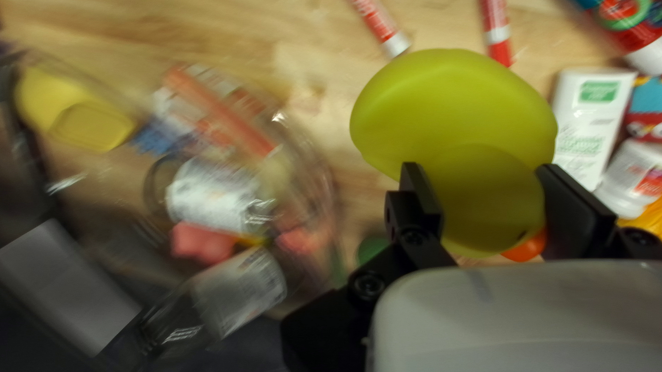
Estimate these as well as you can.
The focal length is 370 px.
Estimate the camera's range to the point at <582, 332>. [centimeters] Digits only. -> 6.4
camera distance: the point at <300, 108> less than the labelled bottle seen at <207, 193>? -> No.
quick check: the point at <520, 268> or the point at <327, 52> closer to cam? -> point at <520, 268>
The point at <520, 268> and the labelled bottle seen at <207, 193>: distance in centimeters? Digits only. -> 31.2
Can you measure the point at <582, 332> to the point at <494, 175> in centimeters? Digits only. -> 8.7
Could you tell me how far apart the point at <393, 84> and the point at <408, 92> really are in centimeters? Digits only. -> 0.8
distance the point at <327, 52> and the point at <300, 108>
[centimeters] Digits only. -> 6.8
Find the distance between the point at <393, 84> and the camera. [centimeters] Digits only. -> 15.9
